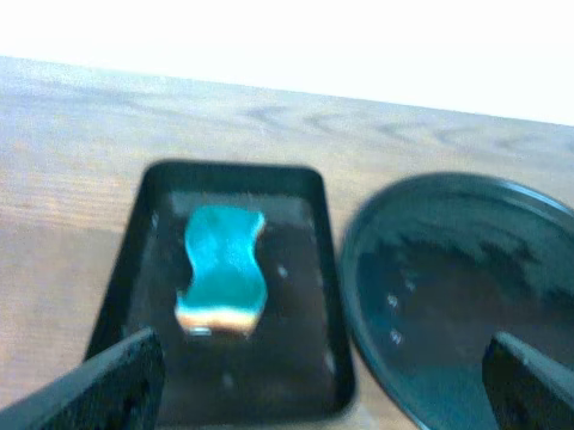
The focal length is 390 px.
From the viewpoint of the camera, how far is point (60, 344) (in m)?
0.32

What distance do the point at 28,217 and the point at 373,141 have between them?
42.5 cm

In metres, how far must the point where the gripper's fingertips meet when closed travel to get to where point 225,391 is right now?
0.23

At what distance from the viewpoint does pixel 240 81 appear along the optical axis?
25.28 inches

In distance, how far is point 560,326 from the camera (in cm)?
35.6

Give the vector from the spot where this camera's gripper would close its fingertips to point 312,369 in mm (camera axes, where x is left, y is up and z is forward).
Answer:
(-13, -92, 219)

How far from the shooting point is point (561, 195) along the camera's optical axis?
507 millimetres

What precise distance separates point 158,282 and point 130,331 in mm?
49

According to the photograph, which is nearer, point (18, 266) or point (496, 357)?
point (496, 357)

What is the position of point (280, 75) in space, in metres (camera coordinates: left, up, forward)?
(0.009, 0.227, 0.635)

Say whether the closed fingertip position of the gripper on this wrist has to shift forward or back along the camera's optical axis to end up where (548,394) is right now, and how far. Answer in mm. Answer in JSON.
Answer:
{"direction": "back", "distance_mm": 28}

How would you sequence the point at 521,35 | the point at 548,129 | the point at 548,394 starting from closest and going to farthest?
1. the point at 548,394
2. the point at 521,35
3. the point at 548,129

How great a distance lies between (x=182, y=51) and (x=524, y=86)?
1.863 ft

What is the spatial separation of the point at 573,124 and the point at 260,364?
71.3 centimetres

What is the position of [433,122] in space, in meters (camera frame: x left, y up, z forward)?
(-0.239, 0.152, 0.614)

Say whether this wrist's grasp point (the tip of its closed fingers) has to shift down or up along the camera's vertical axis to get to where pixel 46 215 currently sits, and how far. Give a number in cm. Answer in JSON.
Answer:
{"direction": "up", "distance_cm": 3.3}

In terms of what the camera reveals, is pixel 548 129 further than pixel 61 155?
Yes

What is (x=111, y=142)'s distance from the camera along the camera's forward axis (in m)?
0.50

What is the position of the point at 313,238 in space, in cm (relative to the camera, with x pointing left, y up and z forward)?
(-2.9, -2.5, 41.3)

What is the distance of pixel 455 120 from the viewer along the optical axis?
2.057 feet

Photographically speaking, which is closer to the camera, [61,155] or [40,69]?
[61,155]

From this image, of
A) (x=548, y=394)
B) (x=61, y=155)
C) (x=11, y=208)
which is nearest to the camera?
(x=548, y=394)

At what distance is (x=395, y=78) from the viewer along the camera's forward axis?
2.061 feet

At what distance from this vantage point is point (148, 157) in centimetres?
48.9

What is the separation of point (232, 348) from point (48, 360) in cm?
13.6

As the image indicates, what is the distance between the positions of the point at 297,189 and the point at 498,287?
0.24 metres

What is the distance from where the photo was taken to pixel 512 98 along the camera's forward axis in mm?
641
